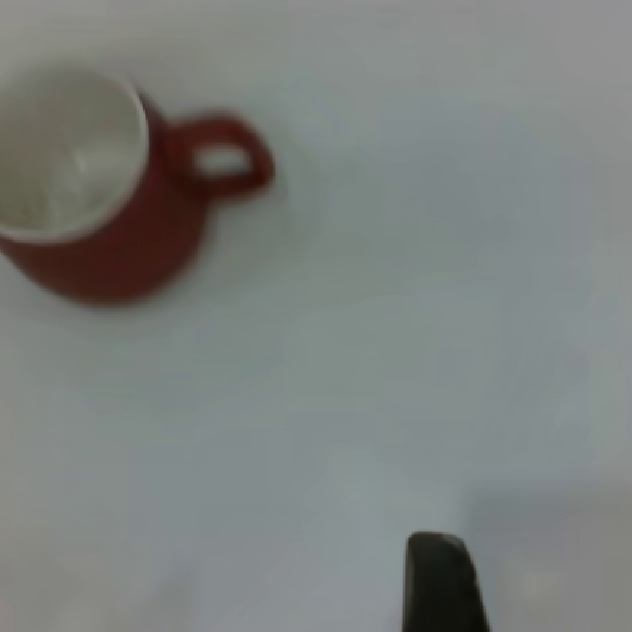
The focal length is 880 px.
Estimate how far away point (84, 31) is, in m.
0.441
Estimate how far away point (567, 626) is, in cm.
33.9
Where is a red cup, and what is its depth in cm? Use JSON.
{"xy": [80, 181], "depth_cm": 41.4}
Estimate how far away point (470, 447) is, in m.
0.361
